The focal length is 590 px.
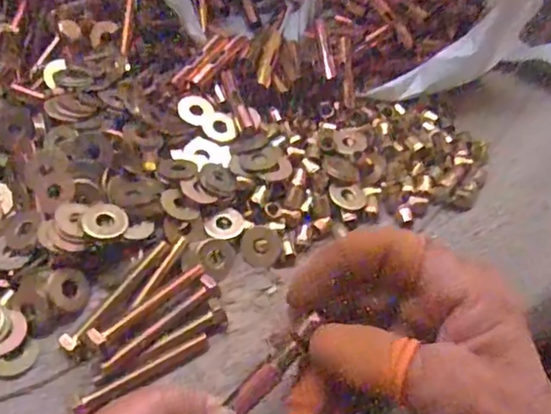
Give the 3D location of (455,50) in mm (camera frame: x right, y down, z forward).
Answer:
(109, -95, 356)

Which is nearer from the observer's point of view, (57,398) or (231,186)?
(57,398)

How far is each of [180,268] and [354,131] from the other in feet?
0.453

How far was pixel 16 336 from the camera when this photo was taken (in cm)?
26.7

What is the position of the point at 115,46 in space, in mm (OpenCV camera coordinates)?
(-95, -95, 353)

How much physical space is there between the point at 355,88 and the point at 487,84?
0.291ft

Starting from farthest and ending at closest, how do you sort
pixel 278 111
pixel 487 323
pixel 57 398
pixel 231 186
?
pixel 278 111, pixel 231 186, pixel 57 398, pixel 487 323

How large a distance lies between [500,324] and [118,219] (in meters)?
0.176

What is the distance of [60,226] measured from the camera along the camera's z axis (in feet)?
0.904

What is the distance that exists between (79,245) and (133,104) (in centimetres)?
9.0

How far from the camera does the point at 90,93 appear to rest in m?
0.322

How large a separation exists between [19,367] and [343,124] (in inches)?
8.68

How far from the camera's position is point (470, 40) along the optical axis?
1.150ft

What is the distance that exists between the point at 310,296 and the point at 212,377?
0.073m

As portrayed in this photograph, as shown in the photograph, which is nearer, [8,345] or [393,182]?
[8,345]

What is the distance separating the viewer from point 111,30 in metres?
0.360

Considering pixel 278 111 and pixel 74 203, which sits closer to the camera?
pixel 74 203

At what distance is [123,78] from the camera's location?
0.336m

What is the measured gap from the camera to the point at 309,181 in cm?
32.7

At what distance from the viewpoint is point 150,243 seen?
28.8 centimetres

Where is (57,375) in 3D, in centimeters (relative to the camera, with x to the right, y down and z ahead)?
(-9.4, 7.3, 25.7)

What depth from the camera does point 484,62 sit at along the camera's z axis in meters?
0.353

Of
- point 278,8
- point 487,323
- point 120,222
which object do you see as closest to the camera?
point 487,323
